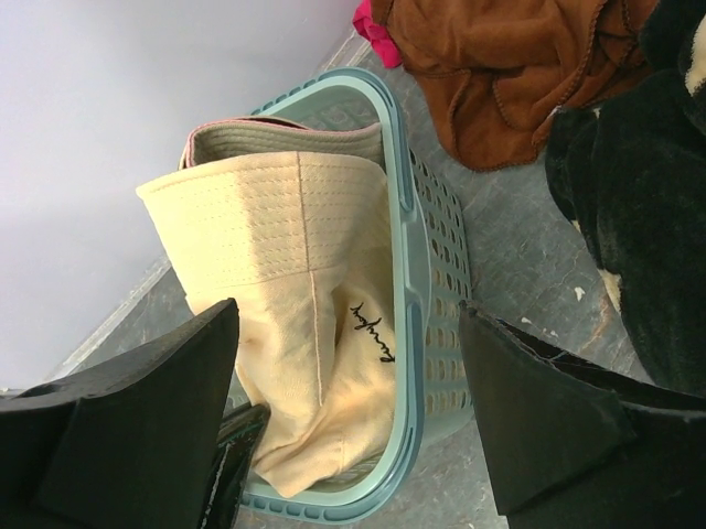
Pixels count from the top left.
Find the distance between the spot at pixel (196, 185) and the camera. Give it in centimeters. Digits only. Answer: 19.6
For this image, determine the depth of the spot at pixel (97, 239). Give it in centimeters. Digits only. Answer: 61.9
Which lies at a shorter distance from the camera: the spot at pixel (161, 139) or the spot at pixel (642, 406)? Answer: spot at pixel (642, 406)
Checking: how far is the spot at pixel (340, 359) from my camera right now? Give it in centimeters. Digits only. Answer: 25.5
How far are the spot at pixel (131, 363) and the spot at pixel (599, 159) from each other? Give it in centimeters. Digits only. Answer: 26.8
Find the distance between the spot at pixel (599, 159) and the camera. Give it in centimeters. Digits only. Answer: 25.5
